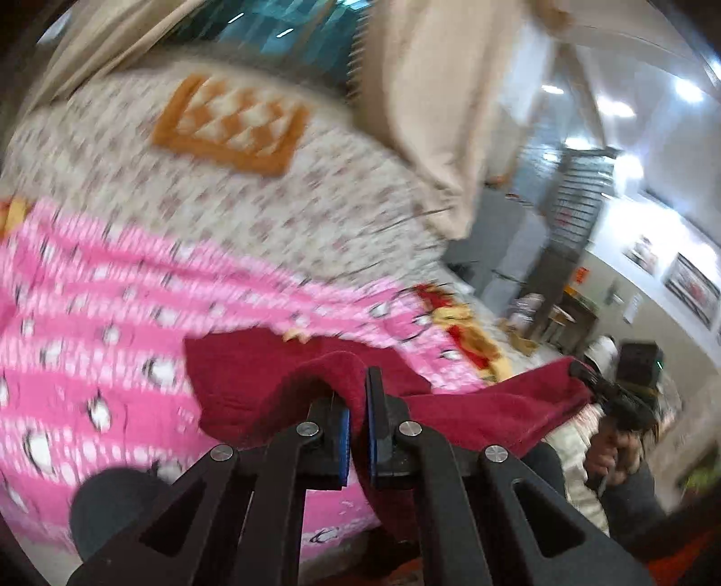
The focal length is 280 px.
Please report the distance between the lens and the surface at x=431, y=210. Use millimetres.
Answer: 995 mm from the camera.
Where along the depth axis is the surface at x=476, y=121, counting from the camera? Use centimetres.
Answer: Roughly 96.1 cm.
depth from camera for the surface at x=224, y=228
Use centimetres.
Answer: The surface at x=224, y=228 sits about 61.0 cm away.
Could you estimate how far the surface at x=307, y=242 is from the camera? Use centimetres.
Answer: Maybe 75.4 cm.
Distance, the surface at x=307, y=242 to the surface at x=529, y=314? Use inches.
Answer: I'd say 29.3 in.
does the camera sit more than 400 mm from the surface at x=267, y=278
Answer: Yes.
